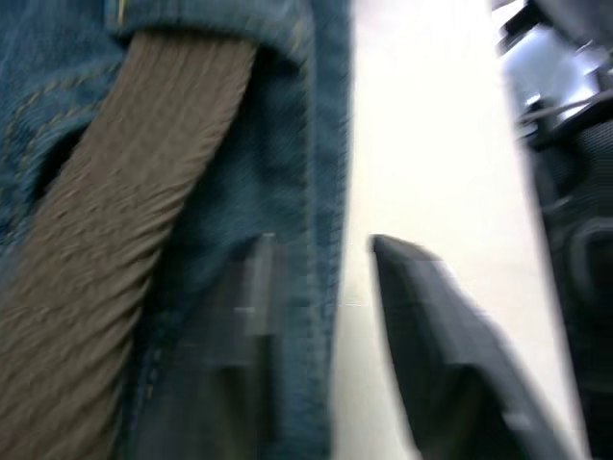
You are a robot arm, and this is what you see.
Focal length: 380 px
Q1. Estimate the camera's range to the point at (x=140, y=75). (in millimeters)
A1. 87 millimeters

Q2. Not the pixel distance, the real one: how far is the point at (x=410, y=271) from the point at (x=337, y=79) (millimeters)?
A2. 80 millimeters

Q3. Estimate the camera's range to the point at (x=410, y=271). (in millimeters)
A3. 75 millimeters

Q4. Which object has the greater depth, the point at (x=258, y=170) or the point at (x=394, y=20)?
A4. the point at (x=394, y=20)

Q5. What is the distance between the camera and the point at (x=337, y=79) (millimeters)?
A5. 128 millimeters

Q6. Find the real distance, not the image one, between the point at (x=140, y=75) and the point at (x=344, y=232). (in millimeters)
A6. 74 millimeters

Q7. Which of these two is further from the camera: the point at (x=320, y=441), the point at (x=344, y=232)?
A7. the point at (x=344, y=232)

